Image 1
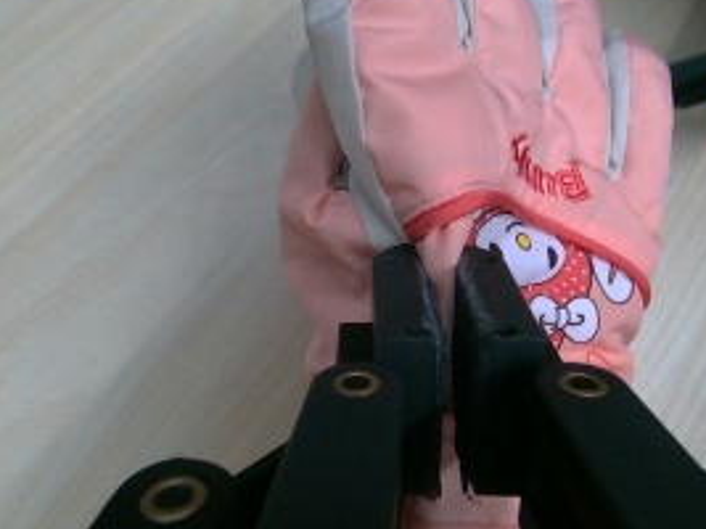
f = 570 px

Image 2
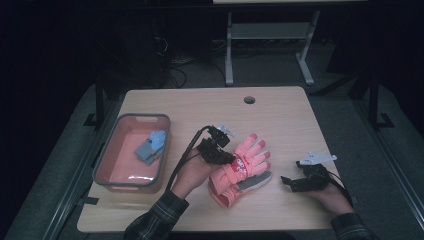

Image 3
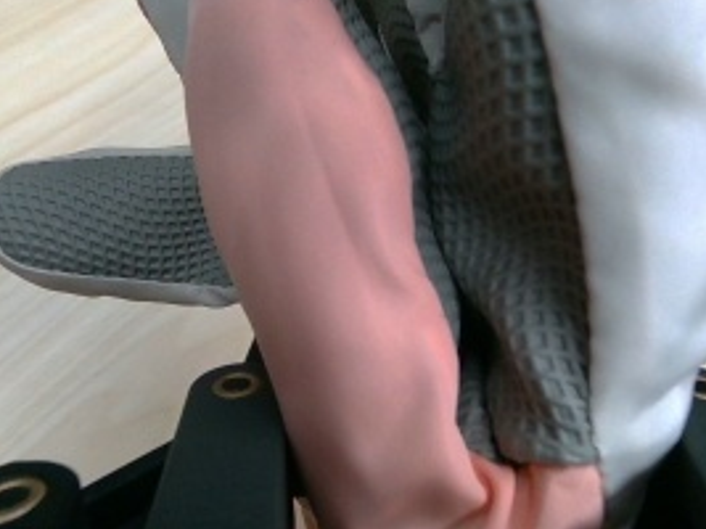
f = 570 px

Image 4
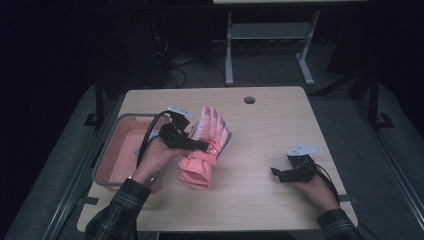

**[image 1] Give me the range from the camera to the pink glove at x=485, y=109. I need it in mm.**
The depth is 108 mm.

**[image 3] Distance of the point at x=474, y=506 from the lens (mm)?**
63 mm from the camera.

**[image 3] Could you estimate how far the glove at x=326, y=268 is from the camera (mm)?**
60 mm or so.

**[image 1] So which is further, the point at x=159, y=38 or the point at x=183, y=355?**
The more distant is the point at x=159, y=38.

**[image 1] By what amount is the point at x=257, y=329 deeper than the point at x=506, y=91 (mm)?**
I'd say 86 mm.

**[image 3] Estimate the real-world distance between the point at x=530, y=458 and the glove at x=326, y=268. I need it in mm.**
Estimated: 31 mm.

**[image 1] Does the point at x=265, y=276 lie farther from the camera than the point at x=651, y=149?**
yes

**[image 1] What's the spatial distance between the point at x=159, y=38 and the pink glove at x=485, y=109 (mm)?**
I get 168 mm.

